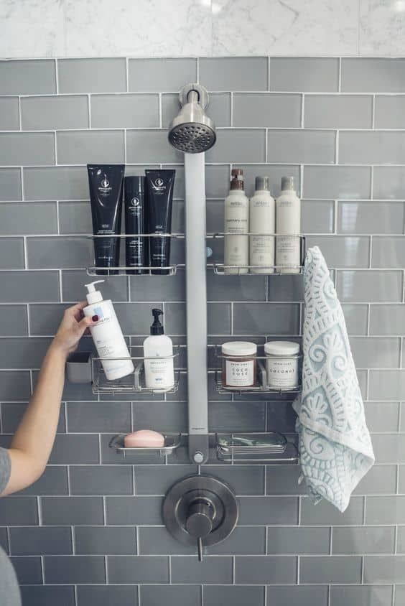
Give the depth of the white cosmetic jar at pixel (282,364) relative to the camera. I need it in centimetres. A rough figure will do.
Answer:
I'd say 122 cm.
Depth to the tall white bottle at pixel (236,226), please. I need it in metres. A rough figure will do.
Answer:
Maybe 1.21 m.
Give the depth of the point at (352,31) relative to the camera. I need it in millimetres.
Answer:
Roughly 1277 mm.
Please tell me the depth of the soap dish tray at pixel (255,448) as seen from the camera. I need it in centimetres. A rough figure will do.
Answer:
It's roughly 128 cm from the lens.
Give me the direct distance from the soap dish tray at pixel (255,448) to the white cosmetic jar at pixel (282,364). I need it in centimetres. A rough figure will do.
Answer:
Looks like 20 cm.
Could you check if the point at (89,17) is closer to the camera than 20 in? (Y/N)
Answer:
N.
